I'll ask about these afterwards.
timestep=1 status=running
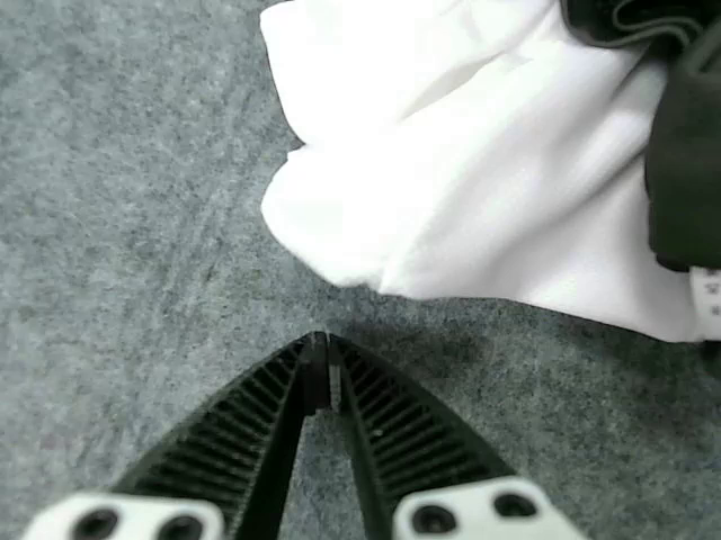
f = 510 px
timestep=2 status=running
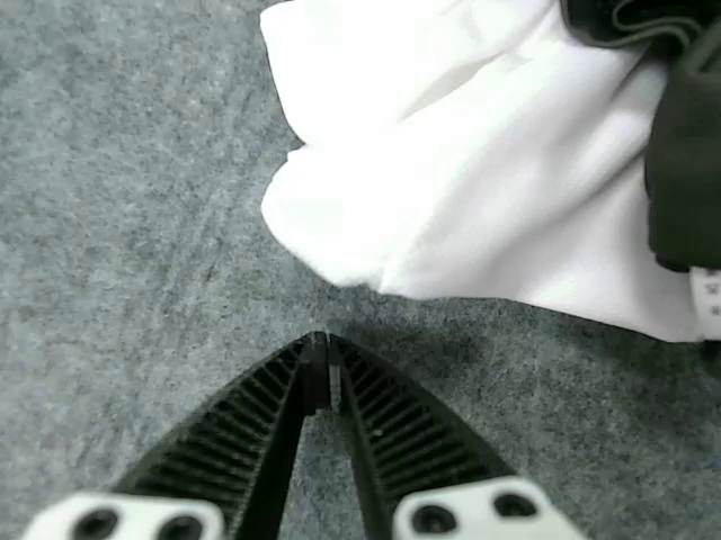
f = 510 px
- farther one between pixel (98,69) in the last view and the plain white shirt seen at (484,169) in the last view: pixel (98,69) in the last view
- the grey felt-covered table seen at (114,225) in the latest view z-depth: 148 millimeters
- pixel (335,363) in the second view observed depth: 116 millimeters
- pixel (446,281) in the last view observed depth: 122 millimeters
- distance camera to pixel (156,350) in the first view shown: 143 millimeters
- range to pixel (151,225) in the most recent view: 147 millimeters
